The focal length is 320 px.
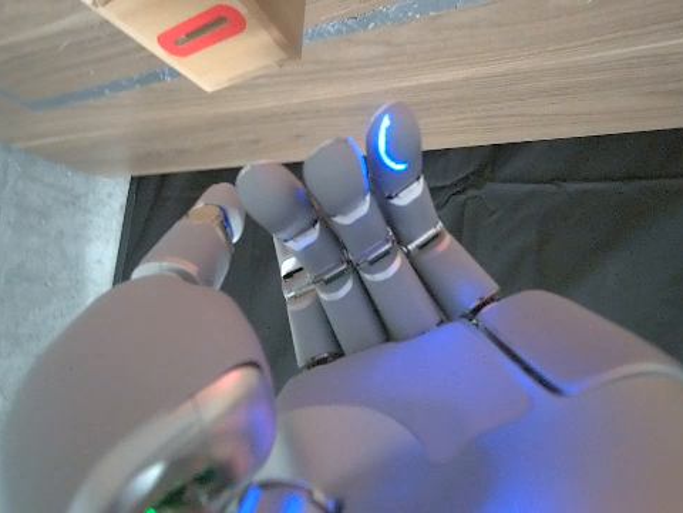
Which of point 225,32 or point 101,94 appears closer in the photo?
point 225,32

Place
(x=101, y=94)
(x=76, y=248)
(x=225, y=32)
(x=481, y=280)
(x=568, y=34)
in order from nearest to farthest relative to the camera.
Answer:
(x=481, y=280)
(x=225, y=32)
(x=568, y=34)
(x=101, y=94)
(x=76, y=248)

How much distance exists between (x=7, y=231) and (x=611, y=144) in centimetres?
102.8

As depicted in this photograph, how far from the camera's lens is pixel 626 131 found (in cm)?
44.6

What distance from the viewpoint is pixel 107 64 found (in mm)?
354

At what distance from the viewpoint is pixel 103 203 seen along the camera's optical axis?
2.448ft

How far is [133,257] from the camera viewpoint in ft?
2.398

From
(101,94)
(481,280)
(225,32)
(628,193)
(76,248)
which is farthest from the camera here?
(76,248)

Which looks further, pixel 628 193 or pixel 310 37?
pixel 628 193

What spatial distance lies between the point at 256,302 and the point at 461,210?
399mm

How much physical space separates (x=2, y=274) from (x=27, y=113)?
0.306 metres

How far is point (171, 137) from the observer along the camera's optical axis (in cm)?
52.1

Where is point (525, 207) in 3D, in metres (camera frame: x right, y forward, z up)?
(0.277, 0.489, 0.068)

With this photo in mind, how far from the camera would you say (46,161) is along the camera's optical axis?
0.642 m

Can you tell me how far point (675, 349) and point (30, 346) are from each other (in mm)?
1082

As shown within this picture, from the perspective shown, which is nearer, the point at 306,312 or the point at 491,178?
the point at 306,312

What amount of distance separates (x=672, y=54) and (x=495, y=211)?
0.230m

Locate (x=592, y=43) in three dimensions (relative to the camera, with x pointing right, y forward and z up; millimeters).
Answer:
(231, 305, 180)

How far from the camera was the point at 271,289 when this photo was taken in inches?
23.70

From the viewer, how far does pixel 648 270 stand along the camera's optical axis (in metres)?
0.438

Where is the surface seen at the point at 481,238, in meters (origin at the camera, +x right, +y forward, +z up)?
(0.218, 0.503, 0.025)

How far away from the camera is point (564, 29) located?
0.290m

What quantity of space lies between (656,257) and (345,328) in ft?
1.758
